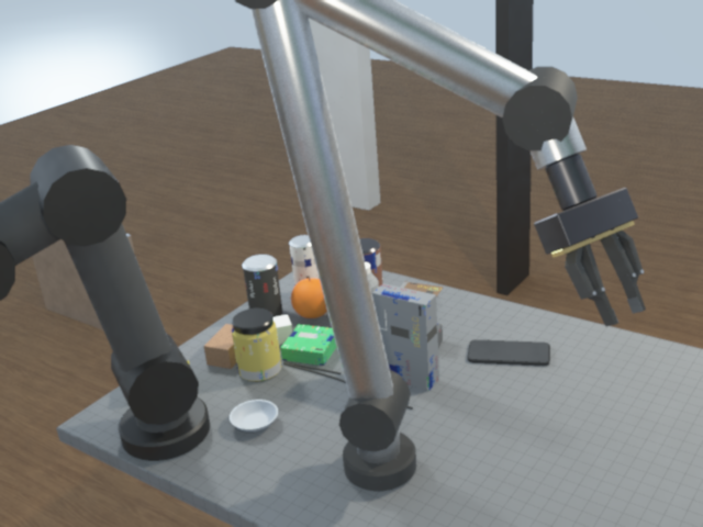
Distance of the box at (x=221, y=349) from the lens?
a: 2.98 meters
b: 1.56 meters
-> b
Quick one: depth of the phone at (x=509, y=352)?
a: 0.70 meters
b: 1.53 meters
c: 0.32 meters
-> b
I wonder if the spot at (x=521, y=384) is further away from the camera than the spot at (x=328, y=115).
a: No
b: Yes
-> b
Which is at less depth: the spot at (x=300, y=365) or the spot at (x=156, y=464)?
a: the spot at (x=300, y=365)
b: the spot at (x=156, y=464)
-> b
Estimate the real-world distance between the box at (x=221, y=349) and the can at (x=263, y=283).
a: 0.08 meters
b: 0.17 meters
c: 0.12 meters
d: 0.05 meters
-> b
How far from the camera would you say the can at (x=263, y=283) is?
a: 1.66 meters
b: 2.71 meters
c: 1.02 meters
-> a
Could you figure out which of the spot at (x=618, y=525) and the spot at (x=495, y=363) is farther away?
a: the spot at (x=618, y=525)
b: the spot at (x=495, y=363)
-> b
